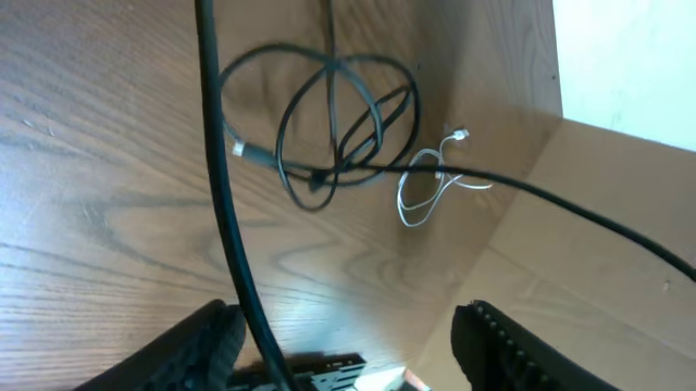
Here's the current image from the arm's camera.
- Depth to the tan cardboard-like panel at column 620, row 185, please.
- 0.833 metres
- How long would a straight line from the point at column 617, row 153 to the tan cardboard-like panel at column 620, row 185 be?
- 0.082 metres
- Can you tell how much farther the camera is from the point at column 673, row 116 than from the point at column 70, row 228?
- 0.474 metres
- Measure the point at column 673, row 116 to the point at column 138, row 205, straight line.
- 0.953 metres
- please estimate depth for the point at column 471, row 134
- 0.610 metres
- Between the point at column 138, row 205 and the point at column 617, row 153, which is nearer the lens?
- the point at column 138, row 205
- does the camera sit more than 1 metre from the point at column 283, row 272
(Y/N)
- N
- Give the depth of the point at column 507, row 58 relative to the camera.
- 0.583 metres
